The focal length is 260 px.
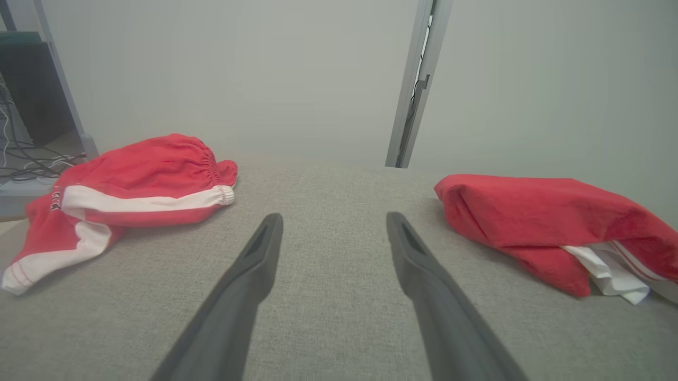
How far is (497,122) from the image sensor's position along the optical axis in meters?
0.66

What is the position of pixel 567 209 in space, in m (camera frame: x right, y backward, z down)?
(0.199, -0.220, 0.008)

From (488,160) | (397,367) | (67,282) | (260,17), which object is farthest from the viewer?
(488,160)

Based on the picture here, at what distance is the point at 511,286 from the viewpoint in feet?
0.74

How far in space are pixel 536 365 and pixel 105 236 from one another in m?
0.36

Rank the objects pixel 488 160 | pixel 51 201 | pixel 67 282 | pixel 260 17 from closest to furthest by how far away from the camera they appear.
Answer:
pixel 67 282 → pixel 51 201 → pixel 260 17 → pixel 488 160

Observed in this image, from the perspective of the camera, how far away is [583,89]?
59.8 cm

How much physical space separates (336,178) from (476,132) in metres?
0.50

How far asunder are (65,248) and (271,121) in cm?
55.8

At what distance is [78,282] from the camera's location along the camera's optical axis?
0.20 metres

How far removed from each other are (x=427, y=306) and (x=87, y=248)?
0.923 ft

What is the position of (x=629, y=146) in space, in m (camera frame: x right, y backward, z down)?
(0.772, -0.651, -0.146)

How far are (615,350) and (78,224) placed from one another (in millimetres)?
455

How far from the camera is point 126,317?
17.8 centimetres

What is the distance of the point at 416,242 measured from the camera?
0.09 meters

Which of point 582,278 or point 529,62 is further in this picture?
point 529,62

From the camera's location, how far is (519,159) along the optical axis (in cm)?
70.5

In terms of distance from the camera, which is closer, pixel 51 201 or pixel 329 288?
pixel 329 288

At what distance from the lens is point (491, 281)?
22.9cm

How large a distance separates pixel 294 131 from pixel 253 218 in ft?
1.60

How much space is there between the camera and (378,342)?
0.18 meters

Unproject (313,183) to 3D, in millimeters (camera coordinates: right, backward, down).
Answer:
(-34, -356, -24)
